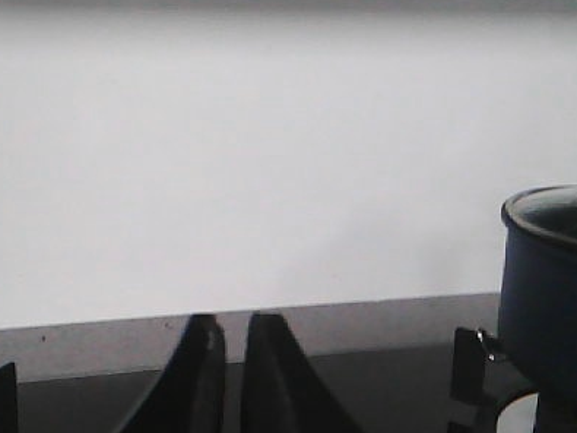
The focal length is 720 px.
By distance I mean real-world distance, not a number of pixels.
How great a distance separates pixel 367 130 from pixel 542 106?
0.553ft

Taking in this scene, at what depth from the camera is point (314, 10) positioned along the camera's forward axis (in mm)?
587

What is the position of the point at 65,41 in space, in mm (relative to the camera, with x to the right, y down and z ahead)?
(-169, -132, 530)

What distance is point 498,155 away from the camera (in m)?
0.675

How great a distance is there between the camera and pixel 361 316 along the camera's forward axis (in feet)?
2.124

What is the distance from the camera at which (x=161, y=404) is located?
8.2 cm

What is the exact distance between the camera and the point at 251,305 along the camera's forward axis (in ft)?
2.128

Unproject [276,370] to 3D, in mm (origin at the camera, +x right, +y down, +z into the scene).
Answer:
(-2, 20, 94)

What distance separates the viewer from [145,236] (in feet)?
1.968

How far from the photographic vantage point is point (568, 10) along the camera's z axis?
0.652 m

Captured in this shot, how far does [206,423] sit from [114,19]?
0.503 meters

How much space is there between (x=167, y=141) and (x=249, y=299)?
162mm

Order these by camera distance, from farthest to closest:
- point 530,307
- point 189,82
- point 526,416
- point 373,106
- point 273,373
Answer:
1. point 373,106
2. point 189,82
3. point 526,416
4. point 530,307
5. point 273,373

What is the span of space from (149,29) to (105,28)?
0.034 metres

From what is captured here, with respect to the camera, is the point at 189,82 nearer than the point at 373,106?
Yes

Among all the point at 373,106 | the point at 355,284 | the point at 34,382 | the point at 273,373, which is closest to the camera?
the point at 273,373

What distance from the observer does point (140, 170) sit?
1.907ft

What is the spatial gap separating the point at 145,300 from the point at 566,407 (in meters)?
0.340

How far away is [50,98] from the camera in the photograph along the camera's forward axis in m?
0.539

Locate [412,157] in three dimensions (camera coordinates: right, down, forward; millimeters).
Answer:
(111, -53, 651)

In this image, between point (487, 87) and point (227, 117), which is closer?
point (227, 117)

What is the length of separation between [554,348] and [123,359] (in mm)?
312
